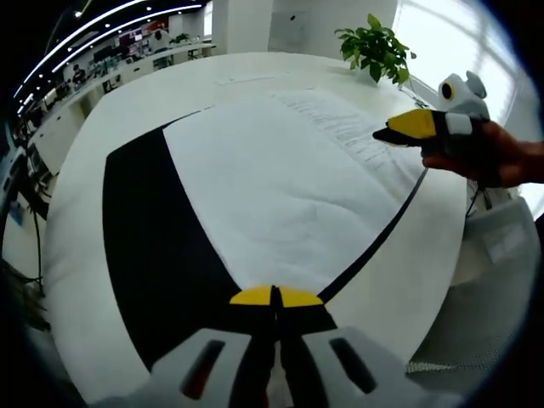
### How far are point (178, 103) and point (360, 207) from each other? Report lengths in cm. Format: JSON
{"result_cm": 37.4}

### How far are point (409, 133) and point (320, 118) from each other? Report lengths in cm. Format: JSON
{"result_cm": 16.5}

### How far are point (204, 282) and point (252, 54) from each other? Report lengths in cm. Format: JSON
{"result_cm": 102.8}

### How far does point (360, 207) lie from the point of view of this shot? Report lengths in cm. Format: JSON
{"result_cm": 16.4}

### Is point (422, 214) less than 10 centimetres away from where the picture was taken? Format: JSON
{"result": false}

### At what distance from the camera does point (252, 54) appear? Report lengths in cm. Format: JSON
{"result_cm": 69.7}

